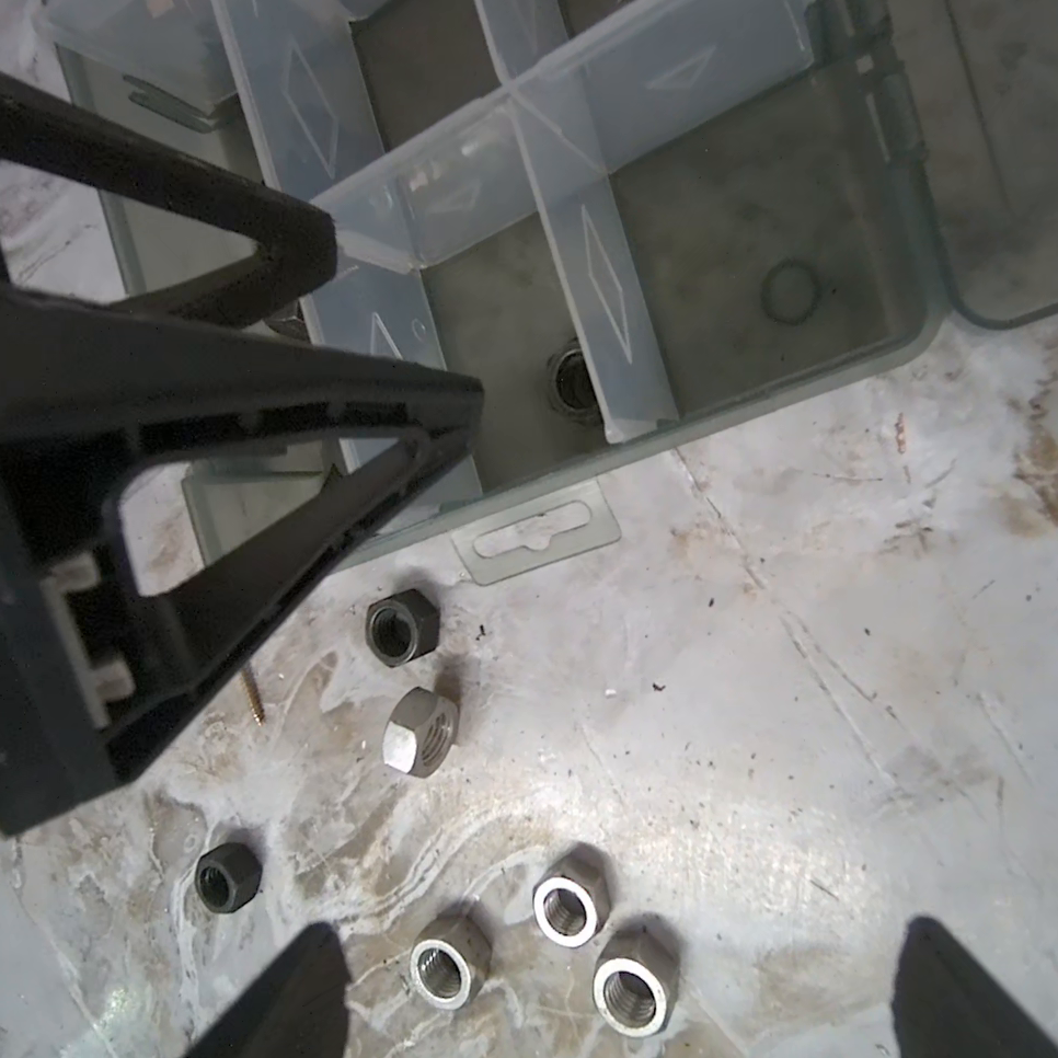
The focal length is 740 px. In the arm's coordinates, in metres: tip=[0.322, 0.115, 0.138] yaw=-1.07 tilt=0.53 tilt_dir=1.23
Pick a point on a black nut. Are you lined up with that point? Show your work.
Black nut: pixel (400, 616)
Going straight down, the gripper lands at: (774, 697)
Offset right in the picture ≈ -0.121 m
Offset up in the picture ≈ 0.016 m
Picture right, in the arm's axes = (cos(yaw), sin(yaw)) = (cos(-1.07), sin(-1.07)) = (0.480, -0.877)
Picture up, in the arm's axes = (-sin(yaw), cos(yaw)) = (0.877, 0.480)
Move = offset right × picture right + offset up × picture up = -0.121 × (0.480, -0.877) + 0.016 × (0.877, 0.480) = (-0.044, 0.114) m
Goal = tip + move = (0.322, 0.115) + (-0.044, 0.114) = (0.278, 0.229) m
Length of the move = √((-0.044)² + 0.114²) = 0.122 m
Lined up (within 0.02 m)? 0.122 ≥ 0.02, so no
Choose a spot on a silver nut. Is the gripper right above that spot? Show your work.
Silver nut: pixel (422, 721)
Going straight down, the gripper lands at: (774, 697)
Offset right in the picture ≈ -0.102 m
Offset up in the picture ≈ -0.010 m
Picture right, in the arm's axes = (cos(yaw), sin(yaw)) = (cos(-1.07), sin(-1.07)) = (0.480, -0.877)
Picture up, in the arm's axes = (-sin(yaw), cos(yaw)) = (0.877, 0.480)
Move = offset right × picture right + offset up × picture up = -0.102 × (0.480, -0.877) + (-0.010) × (0.877, 0.480) = (-0.058, 0.085) m
Goal = tip + move = (0.322, 0.115) + (-0.058, 0.085) = (0.264, 0.200) m
Length of the move = √((-0.058)² + 0.085²) = 0.103 m
Lined up (within 0.02 m)? 0.103 ≥ 0.02, so no
